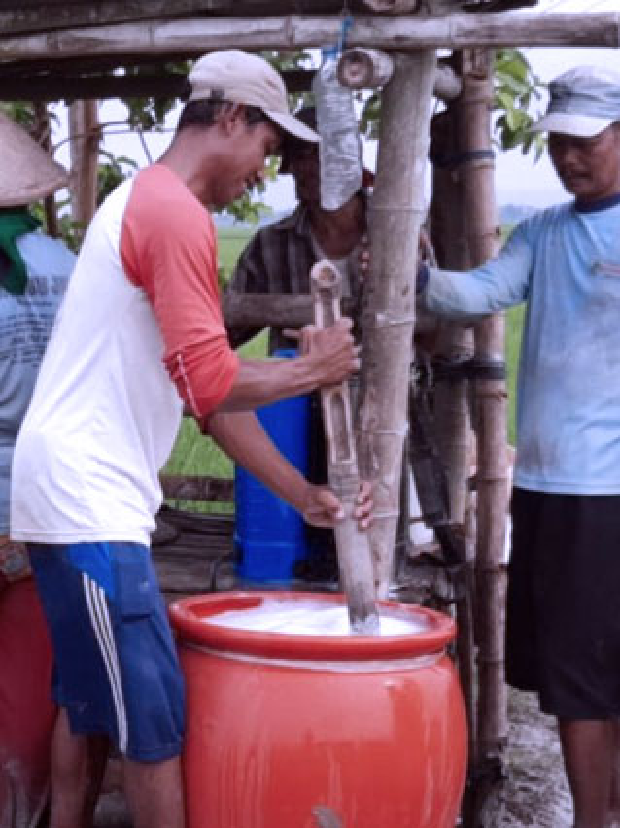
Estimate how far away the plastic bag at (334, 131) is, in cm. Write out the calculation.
Edges: (329, 51), (338, 209)
Actual size ≈ 35.5 cm
Apparent size = √((338 − 329)² + (209 − 51)²) = 158 px
Focal length ≈ 1420 px
Depth = focal length × actual size / apparent size = 1420 × 35.5 / 158 = 319.1 cm
